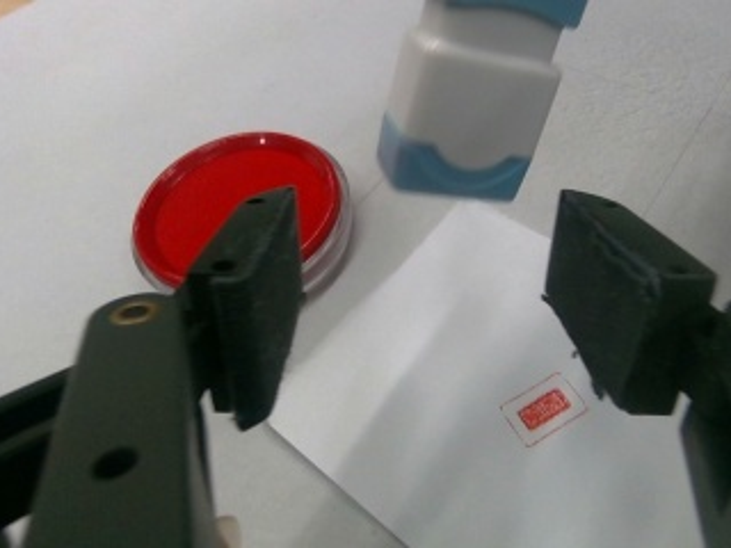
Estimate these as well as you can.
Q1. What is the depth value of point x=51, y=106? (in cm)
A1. 26 centimetres

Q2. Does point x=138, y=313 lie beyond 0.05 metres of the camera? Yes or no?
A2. Yes

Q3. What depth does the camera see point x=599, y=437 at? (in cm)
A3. 13 centimetres

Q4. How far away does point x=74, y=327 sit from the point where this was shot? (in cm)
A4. 18 centimetres

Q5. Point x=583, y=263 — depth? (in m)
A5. 0.09 metres

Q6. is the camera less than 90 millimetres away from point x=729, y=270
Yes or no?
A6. No

